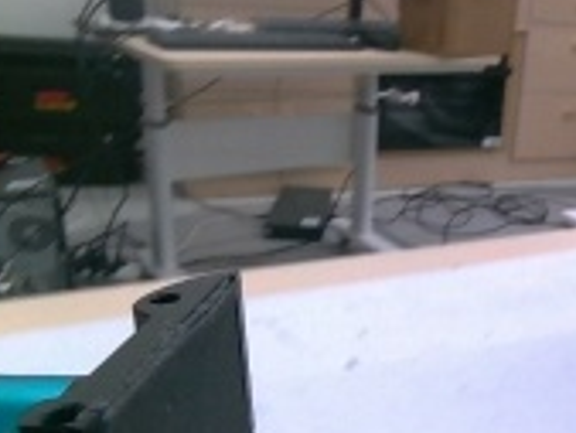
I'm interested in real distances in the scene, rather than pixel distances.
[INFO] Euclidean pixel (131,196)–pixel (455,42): 5.1 feet
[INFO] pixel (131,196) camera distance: 9.4 feet
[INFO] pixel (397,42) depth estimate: 5.8 feet
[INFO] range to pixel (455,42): 5.4 feet
